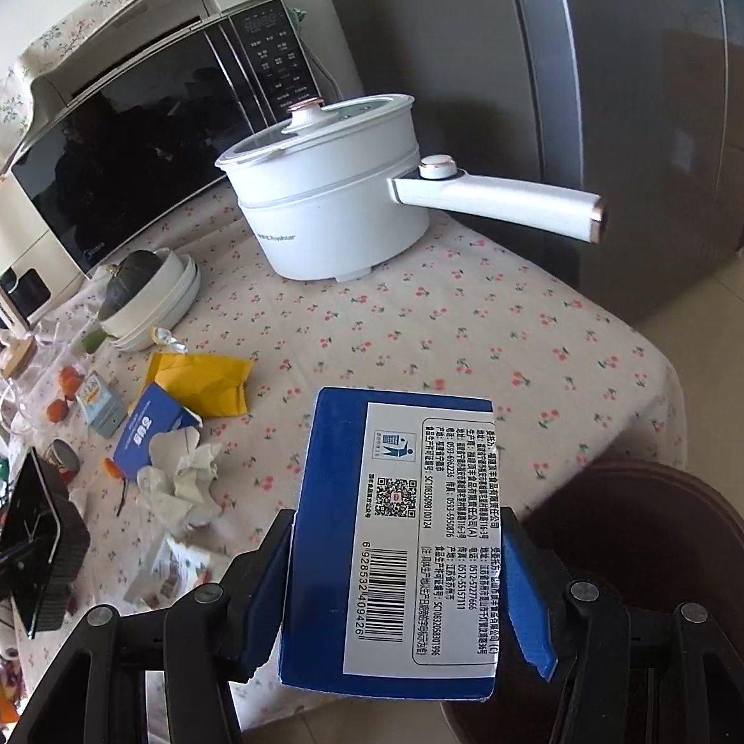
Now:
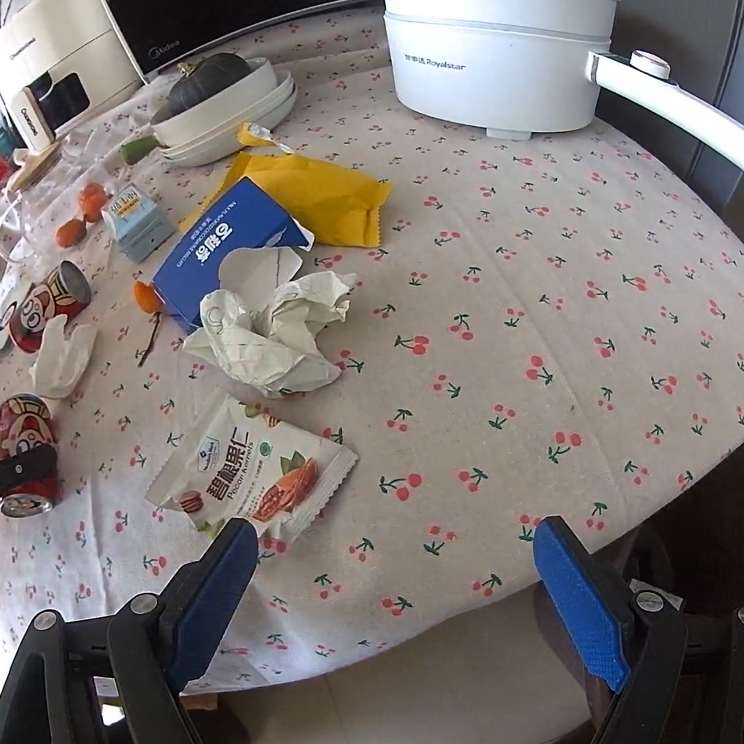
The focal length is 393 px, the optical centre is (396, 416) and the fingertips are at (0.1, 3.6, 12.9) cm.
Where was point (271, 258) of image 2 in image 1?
[180, 435]
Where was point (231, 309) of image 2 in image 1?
[154, 478]
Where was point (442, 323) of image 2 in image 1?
[283, 464]
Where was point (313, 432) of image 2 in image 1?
[210, 550]
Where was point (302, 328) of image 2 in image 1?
[192, 486]
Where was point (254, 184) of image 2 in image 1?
[159, 386]
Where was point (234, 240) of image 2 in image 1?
[154, 428]
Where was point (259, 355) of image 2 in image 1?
[168, 508]
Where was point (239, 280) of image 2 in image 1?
[163, 454]
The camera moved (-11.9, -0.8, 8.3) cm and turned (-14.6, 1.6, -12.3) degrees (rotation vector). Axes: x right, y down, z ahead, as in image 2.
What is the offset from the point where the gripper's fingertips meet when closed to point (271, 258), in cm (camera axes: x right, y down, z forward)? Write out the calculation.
In image 1: (180, 435)
Lens distortion: too large to triangulate
Depth by eye ≈ 21.1 cm
Right of the camera ≈ -7.4 cm
Down from the camera ≈ -9.4 cm
From the fingertips = (right, down, depth) − fingertips = (-7.4, -9.4, 21.1) − (0.1, 3.6, 12.9) = (-7.5, -13.0, 8.2) cm
Is that point where the fingertips would close? no
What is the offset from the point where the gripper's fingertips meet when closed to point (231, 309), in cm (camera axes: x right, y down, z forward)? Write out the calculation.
In image 1: (154, 478)
Lens distortion: too large to triangulate
Depth by eye ≈ 18.1 cm
Right of the camera ≈ -8.3 cm
Down from the camera ≈ -5.4 cm
From the fingertips = (right, down, depth) − fingertips = (-8.3, -5.4, 18.1) − (0.1, 3.6, 12.9) = (-8.4, -9.0, 5.2) cm
Is that point where the fingertips would close? no
